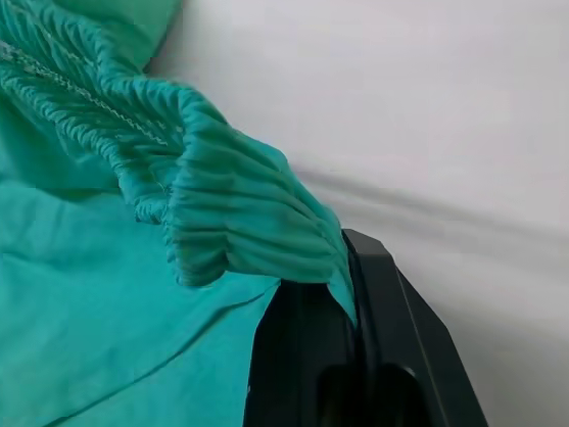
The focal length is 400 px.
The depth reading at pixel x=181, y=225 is 62 mm.
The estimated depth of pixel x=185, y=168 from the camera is 62 mm.
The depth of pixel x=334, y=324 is 62 mm.
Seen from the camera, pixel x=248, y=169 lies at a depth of 65 mm.
